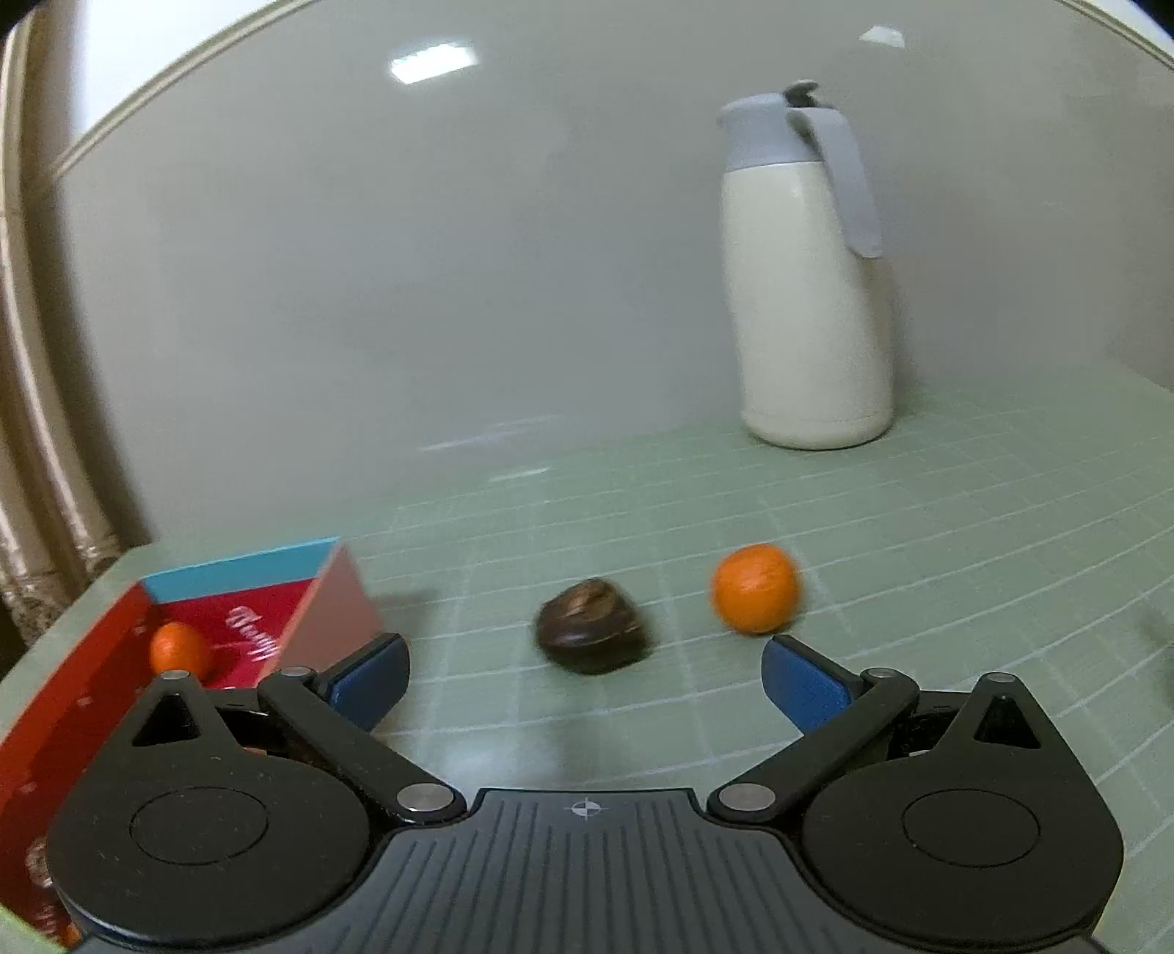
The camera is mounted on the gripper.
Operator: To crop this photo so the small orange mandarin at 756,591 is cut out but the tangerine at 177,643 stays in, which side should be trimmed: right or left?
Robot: right
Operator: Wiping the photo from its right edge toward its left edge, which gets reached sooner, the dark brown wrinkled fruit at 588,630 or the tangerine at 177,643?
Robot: the dark brown wrinkled fruit
